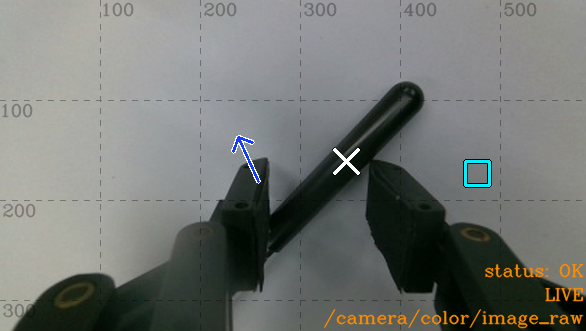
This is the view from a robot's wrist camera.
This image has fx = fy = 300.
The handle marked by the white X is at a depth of 10.1 cm.
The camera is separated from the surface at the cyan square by 10.2 cm.
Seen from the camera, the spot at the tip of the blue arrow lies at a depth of 11.7 cm.
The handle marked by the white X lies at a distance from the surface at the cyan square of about 4.5 cm.
